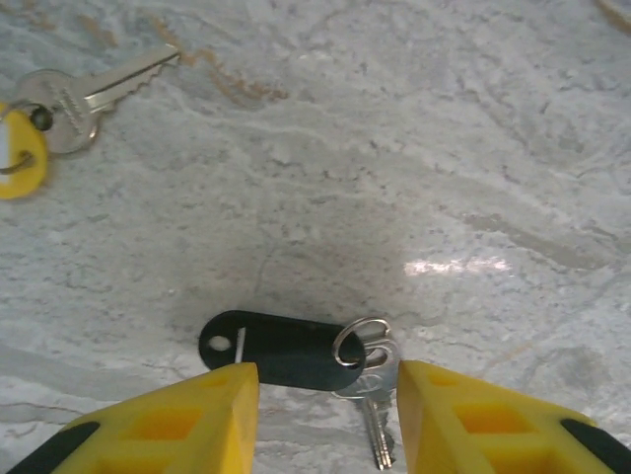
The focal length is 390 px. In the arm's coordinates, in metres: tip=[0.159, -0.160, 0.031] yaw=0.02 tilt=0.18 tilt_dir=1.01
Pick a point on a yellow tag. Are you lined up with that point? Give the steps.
Yellow tag: pixel (16, 158)
Going straight down, the gripper lands at: (319, 346)
Offset right in the picture ≈ -0.069 m
Offset up in the picture ≈ 0.053 m
Picture right, in the arm's axes = (cos(yaw), sin(yaw)) = (cos(0.02), sin(0.02)) = (1.000, 0.020)
Picture up, in the arm's axes = (-sin(yaw), cos(yaw)) = (-0.020, 1.000)
Move = offset right · picture right + offset up · picture up = -0.069 · (1.000, 0.020) + 0.053 · (-0.020, 1.000) = (-0.070, 0.052) m
Goal = tip + move = (0.159, -0.160) + (-0.070, 0.052) = (0.089, -0.108) m
Distance to move = √((-0.070)² + 0.052²) = 0.087 m
Lined up (within 0.02 m)? 0.087 ≥ 0.02, so no
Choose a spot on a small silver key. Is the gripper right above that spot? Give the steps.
Small silver key: pixel (379, 374)
Going straight down, the gripper lands at: (319, 346)
Offset right in the picture ≈ 0.019 m
Offset up in the picture ≈ -0.014 m
Picture right, in the arm's axes = (cos(yaw), sin(yaw)) = (cos(0.02), sin(0.02)) = (1.000, 0.020)
Picture up, in the arm's axes = (-sin(yaw), cos(yaw)) = (-0.020, 1.000)
Move = offset right · picture right + offset up · picture up = 0.019 · (1.000, 0.020) + (-0.014) · (-0.020, 1.000) = (0.019, -0.014) m
Goal = tip + move = (0.159, -0.160) + (0.019, -0.014) = (0.178, -0.174) m
Distance to move = √(0.019² + (-0.014)²) = 0.024 m
Lined up (within 0.02 m)? 0.024 ≥ 0.02, so no
